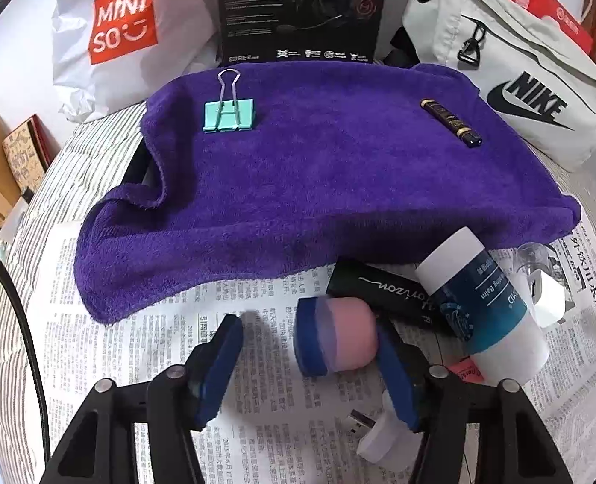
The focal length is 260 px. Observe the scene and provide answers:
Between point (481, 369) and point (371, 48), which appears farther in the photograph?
point (371, 48)

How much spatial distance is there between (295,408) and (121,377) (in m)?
0.094

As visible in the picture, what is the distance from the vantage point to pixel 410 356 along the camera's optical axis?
0.262ft

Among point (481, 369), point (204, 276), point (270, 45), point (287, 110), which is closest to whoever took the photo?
point (481, 369)

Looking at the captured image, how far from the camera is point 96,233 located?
105 mm

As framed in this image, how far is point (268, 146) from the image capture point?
189 mm

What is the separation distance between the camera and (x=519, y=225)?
0.124 metres

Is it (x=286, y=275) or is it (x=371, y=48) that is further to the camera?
(x=371, y=48)

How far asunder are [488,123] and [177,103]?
0.310m

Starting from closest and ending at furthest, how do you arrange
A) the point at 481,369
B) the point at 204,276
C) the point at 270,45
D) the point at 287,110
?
the point at 481,369 < the point at 204,276 < the point at 287,110 < the point at 270,45

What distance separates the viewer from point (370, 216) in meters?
0.114

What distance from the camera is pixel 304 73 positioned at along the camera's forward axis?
8.85 inches

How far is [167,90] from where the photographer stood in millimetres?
193

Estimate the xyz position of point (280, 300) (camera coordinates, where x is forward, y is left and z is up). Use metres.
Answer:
(0.131, 0.009, -0.030)

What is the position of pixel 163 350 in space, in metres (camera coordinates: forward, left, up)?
(0.114, 0.070, -0.055)

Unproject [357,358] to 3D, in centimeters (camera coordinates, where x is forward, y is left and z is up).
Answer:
(10.0, -2.5, -4.9)

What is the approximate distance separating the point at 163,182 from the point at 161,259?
5.8 centimetres

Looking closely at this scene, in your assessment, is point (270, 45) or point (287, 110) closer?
point (287, 110)

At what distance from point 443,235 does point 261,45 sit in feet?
1.067

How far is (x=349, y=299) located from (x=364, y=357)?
2.8 cm

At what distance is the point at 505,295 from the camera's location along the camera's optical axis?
8.1 cm

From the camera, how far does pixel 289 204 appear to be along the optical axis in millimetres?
157

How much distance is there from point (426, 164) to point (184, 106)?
0.214m
